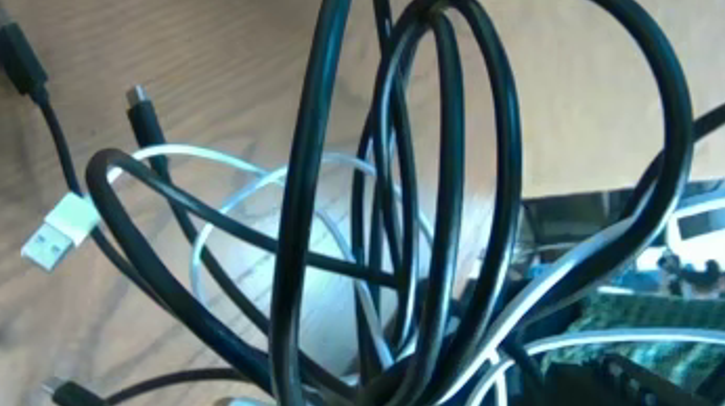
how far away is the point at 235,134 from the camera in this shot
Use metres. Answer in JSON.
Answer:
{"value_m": 0.402}
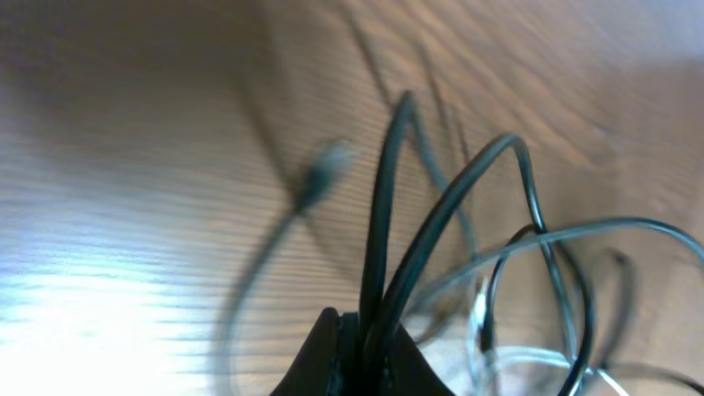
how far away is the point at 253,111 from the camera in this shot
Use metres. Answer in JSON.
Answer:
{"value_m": 0.160}
